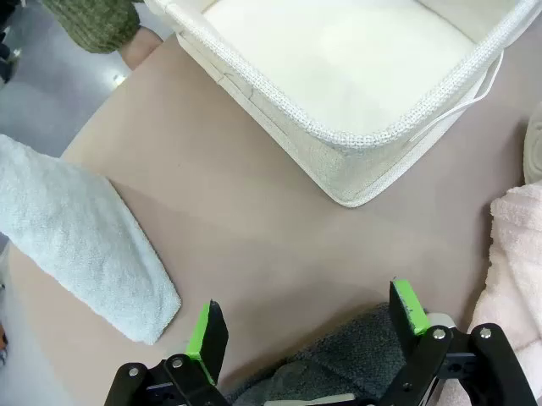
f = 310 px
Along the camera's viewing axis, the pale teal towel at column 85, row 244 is 20.5 cm out.
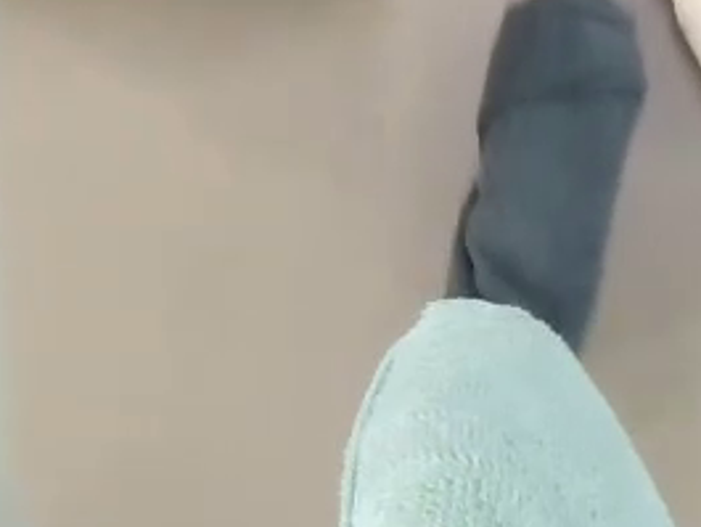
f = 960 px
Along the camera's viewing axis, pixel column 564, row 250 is 47.9 cm out.
